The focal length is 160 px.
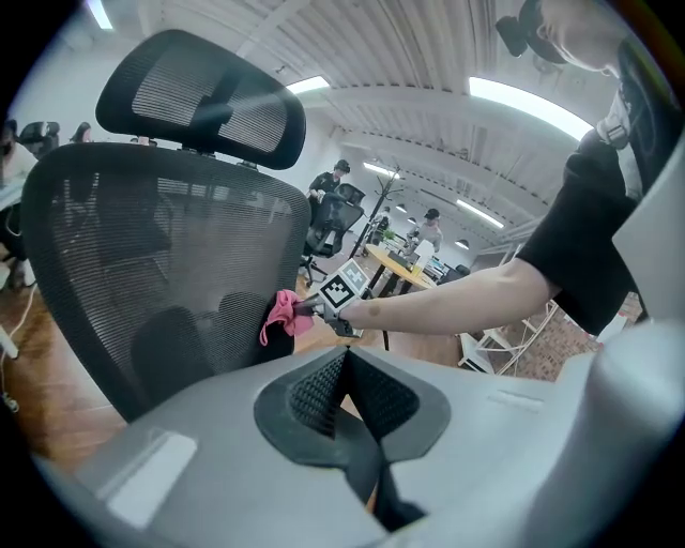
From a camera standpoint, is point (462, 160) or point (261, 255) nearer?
point (261, 255)

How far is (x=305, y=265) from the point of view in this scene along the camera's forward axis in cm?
209.6

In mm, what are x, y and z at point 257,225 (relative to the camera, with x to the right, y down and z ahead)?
(-175, -91, 298)

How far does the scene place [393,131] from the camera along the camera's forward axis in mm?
2615

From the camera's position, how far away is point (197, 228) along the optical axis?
20.2 cm

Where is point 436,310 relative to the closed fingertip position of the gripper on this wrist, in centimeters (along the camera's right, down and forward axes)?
(15.2, 1.8, 14.4)

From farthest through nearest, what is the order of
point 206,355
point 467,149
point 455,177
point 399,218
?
point 399,218, point 455,177, point 467,149, point 206,355

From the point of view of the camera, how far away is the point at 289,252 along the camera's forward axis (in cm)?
38.5

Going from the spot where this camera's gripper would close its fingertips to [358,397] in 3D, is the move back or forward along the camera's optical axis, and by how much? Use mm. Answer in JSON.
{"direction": "back", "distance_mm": 21}

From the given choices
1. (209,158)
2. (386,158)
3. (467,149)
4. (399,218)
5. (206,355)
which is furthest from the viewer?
(399,218)

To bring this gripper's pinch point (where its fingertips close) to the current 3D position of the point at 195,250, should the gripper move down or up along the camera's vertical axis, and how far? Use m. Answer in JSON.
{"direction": "up", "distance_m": 0.084}

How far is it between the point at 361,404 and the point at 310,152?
4677 millimetres

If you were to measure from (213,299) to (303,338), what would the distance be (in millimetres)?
1207

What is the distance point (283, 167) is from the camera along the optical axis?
305 millimetres

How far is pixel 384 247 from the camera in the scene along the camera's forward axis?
6.521 feet

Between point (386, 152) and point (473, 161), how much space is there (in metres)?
1.773

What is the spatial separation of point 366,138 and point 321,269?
332.3 centimetres

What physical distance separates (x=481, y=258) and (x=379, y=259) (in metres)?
4.208

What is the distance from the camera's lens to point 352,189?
4.955 ft

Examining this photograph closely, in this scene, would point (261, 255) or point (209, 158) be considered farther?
point (261, 255)

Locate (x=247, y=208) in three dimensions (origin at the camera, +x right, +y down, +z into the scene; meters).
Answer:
(-0.185, -0.119, 0.273)

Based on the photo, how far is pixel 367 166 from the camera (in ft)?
12.546

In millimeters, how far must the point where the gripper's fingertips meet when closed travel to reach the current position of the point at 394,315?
201

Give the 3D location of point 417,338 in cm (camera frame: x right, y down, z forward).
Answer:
(105.9, 98.4, 208.9)

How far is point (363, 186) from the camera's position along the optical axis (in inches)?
160.81

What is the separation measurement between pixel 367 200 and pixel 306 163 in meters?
1.870

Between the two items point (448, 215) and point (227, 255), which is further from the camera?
point (448, 215)
